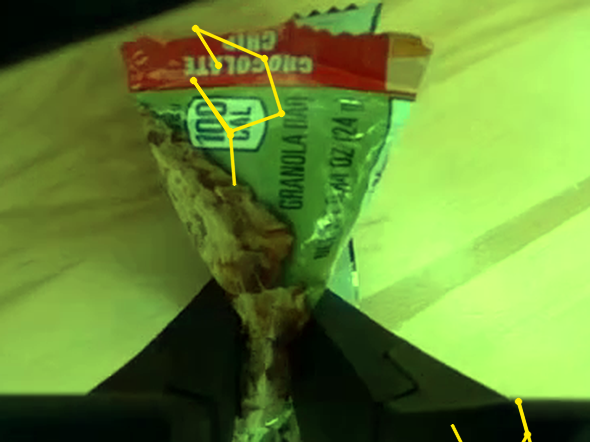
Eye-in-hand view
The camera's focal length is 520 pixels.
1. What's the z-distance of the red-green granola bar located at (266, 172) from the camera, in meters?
0.075
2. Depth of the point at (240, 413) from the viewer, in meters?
0.088
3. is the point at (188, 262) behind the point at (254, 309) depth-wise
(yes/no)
Yes
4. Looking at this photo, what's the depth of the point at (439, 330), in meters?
0.143
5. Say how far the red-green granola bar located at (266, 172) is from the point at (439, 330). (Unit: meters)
0.087
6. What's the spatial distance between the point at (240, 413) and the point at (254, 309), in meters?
0.021
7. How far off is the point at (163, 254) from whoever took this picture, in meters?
0.096
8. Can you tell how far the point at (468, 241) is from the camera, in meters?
0.131
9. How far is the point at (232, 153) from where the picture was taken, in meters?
0.074
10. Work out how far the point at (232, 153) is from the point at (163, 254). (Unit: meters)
0.031
